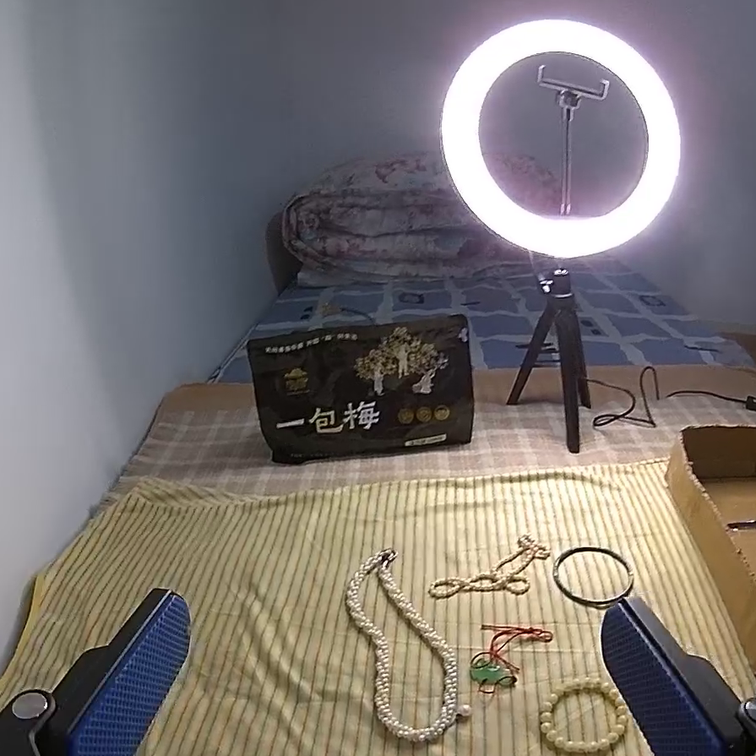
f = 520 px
If a marble started at the green pendant located at <499, 662> and rolled straight toward the right edge of the photo, would it cross the photo's centre line?
a) no
b) yes
Answer:
a
Say someone nudges the yellow striped cloth located at <263, 561> straight away from the middle of the picture. Would it slide left or right?
a) left
b) right
Answer:
a
If this photo were flipped horizontally, which side would the tripod located at <566, 330> be on, right or left?
a) left
b) right
Answer:
a
Does the green pendant located at <499, 662> fall short of being as far from the camera as the tripod located at <566, 330>?
a) no
b) yes
Answer:
b
Suppose you list the objects from nearest to farthest relative to the camera. Is the green pendant located at <499, 662> listed earlier than the tripod located at <566, 330>?
a) yes
b) no
Answer:
a
